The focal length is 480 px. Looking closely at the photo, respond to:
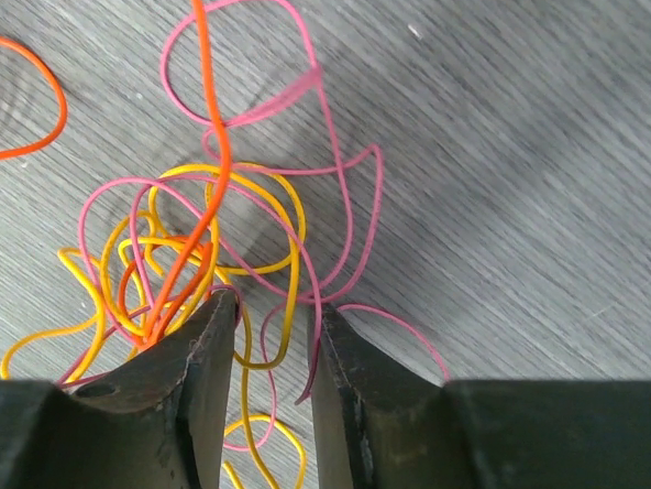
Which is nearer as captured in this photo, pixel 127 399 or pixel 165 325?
pixel 127 399

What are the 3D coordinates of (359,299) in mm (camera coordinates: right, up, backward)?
(10, -17, -150)

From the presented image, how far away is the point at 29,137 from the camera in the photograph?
0.140 metres

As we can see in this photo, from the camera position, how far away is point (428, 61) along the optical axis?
0.117 m

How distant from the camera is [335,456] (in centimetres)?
8.5

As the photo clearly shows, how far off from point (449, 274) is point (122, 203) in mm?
103

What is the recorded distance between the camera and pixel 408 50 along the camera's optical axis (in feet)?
0.382

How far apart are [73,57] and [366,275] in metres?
0.105

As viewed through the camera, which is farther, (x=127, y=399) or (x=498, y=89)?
(x=498, y=89)

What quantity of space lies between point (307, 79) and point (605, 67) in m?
0.068

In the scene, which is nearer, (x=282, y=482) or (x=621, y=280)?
(x=621, y=280)

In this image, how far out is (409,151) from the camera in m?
0.127

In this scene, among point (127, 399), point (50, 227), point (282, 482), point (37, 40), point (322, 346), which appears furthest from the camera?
point (282, 482)

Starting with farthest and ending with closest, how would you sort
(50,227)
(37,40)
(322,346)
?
(50,227) → (37,40) → (322,346)

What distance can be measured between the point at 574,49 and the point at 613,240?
0.050 meters

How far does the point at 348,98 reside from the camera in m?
0.123

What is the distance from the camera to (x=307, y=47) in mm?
119

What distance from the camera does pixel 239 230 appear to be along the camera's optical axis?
14.5cm

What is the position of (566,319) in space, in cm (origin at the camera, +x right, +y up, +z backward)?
(6.9, -2.2, -14.3)

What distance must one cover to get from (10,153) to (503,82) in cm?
14.1

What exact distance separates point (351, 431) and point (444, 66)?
88 mm

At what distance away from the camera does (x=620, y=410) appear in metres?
0.035

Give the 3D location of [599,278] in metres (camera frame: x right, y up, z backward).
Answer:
(0.074, -0.009, -0.136)
